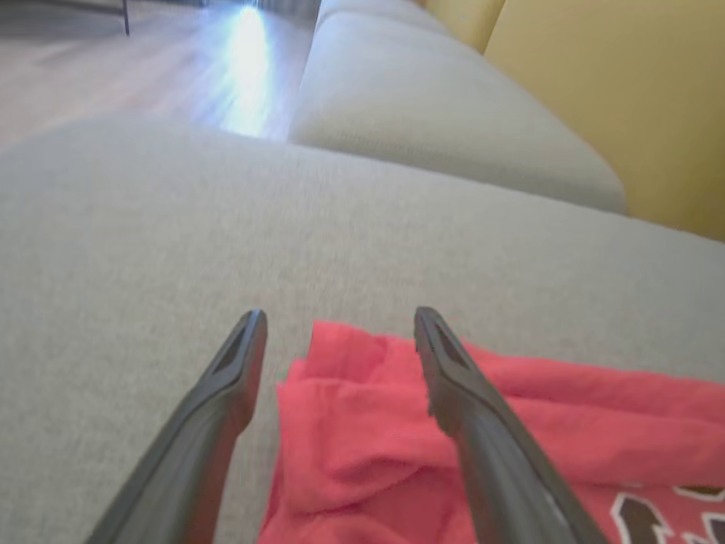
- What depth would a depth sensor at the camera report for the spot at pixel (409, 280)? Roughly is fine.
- The camera is separated from the spot at pixel (409, 280) by 23 centimetres.
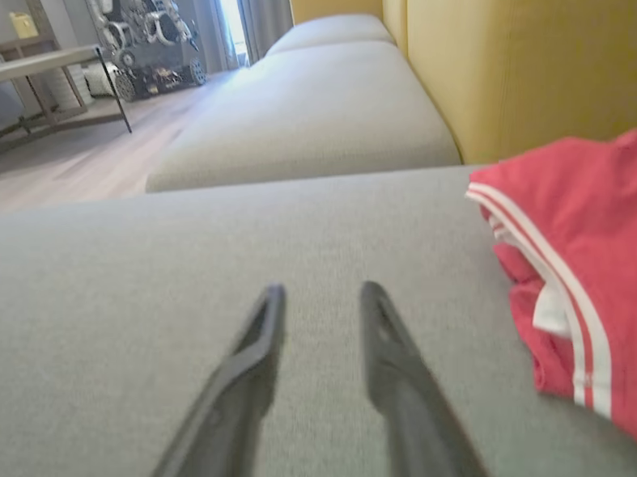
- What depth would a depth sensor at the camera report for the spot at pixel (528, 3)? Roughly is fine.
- The camera is separated from the spot at pixel (528, 3) by 49 centimetres.
